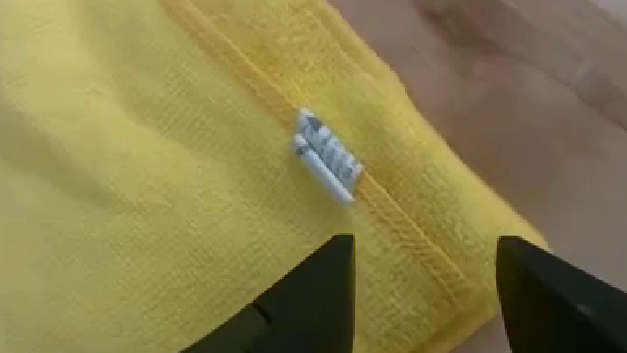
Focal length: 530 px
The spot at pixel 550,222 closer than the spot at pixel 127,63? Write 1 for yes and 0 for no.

1

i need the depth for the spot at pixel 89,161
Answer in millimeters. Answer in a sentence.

In camera coordinates, the spot at pixel 89,161 has a depth of 142 millimeters.

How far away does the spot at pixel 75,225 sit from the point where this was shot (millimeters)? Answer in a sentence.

Judging by eye, the spot at pixel 75,225 is 142 millimeters from the camera.

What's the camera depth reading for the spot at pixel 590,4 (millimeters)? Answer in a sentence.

Measured from the camera, the spot at pixel 590,4 is 127 millimeters away.

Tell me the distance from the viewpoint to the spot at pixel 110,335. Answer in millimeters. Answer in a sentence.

The depth of the spot at pixel 110,335 is 134 millimeters.

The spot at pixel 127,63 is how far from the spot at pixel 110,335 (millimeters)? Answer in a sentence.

In the real scene, the spot at pixel 110,335 and the spot at pixel 127,63 are separated by 69 millimeters, point to point.

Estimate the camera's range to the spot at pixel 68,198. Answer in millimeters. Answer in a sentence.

From where the picture was taken, the spot at pixel 68,198 is about 143 millimeters away.

